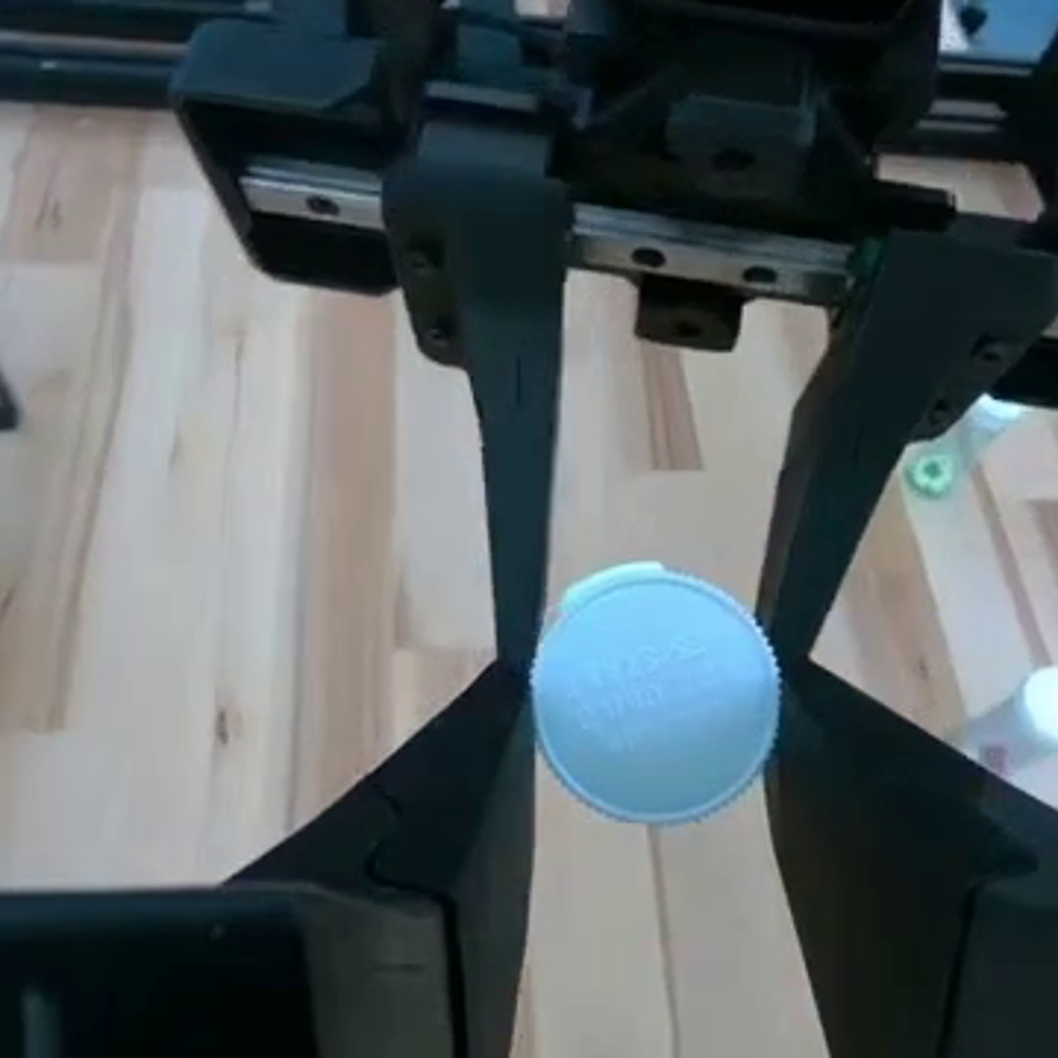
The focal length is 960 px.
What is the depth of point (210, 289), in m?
0.42
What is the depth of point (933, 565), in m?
0.41
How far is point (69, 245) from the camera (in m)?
0.42
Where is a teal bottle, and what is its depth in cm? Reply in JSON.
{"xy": [656, 695], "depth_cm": 9.6}
